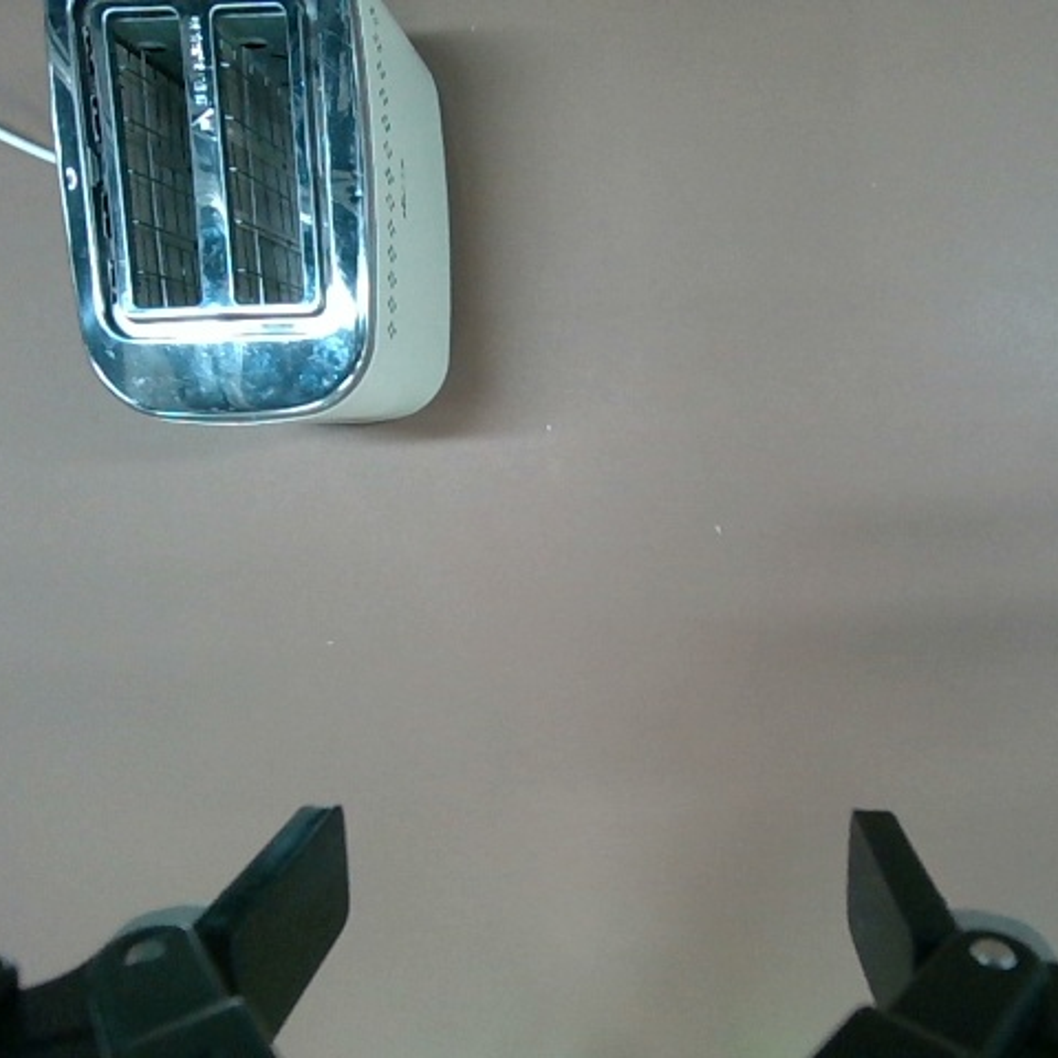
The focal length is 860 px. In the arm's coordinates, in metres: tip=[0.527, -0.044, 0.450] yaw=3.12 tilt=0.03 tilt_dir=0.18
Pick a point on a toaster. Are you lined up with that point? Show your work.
Toaster: pixel (250, 148)
Where the gripper would land: (654, 566)
Gap right in the image ≈ -0.199 m
Gap up in the image ≈ 0.241 m
Image right, in the arm's axes = (cos(yaw), sin(yaw)) = (cos(3.12), sin(3.12)) = (-1.000, 0.022)
Image up, in the arm's axes = (-sin(yaw), cos(yaw)) = (-0.022, -1.000)
Move = gap right × image right + gap up × image up = -0.199 × (-1.000, 0.022) + 0.241 × (-0.022, -1.000) = (0.194, -0.245) m
New position = tip + move = (0.527, -0.044) + (0.194, -0.245) = (0.721, -0.289) m
Length of the move = √(0.194² + (-0.245)²) = 0.313 m
Lined up (within 0.02 m)? 0.313 ≥ 0.02, so no
